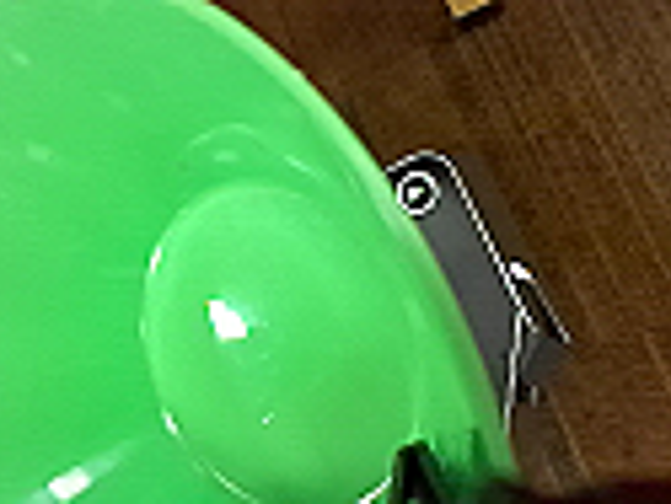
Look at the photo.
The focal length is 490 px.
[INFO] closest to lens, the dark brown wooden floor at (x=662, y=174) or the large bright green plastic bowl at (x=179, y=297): The large bright green plastic bowl.
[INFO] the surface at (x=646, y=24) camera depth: 0.742 m.
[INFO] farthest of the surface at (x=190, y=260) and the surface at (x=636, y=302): The surface at (x=636, y=302).
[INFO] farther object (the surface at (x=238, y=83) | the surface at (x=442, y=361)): The surface at (x=238, y=83).
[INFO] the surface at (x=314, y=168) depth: 0.147 m.
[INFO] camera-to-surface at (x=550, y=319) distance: 0.631 m.
